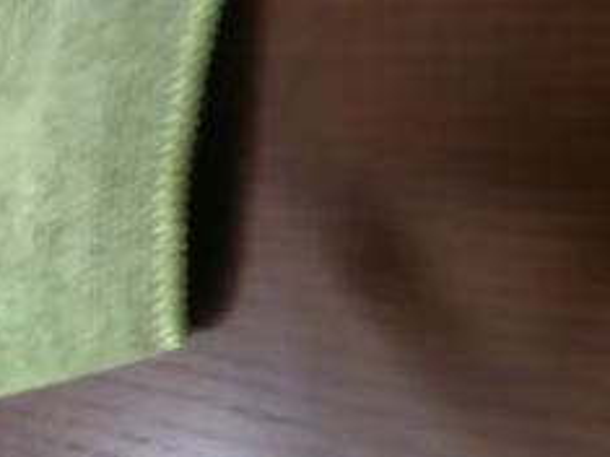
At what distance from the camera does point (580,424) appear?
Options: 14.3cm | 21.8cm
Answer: 14.3cm
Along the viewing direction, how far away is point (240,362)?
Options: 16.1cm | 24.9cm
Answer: 16.1cm
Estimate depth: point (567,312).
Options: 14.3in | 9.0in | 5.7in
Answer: 5.7in
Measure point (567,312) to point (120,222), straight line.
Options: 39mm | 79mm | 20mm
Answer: 79mm
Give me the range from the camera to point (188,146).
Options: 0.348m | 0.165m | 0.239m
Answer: 0.165m
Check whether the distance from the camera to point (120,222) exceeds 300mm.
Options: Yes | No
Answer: No
